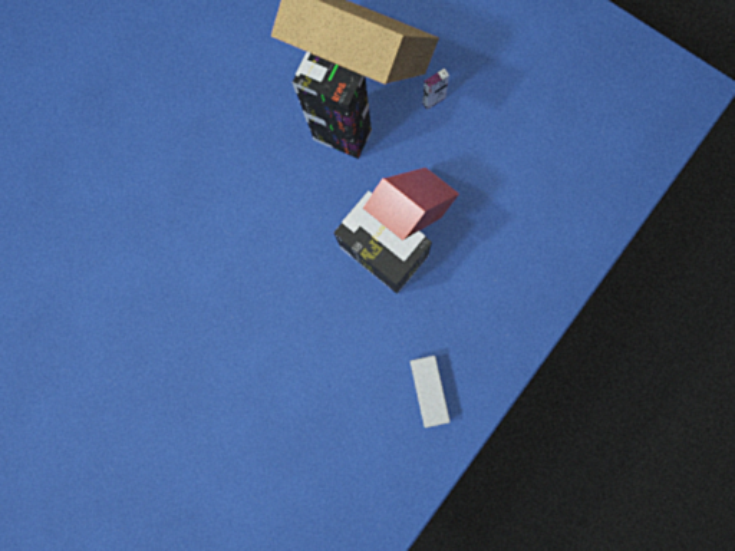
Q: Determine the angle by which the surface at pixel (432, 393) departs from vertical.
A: approx. 90°
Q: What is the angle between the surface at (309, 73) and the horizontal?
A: approx. 0°
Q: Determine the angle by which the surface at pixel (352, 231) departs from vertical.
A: approx. 90°
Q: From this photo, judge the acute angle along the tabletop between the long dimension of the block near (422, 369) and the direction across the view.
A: approx. 78°
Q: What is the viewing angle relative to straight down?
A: approx. 9°
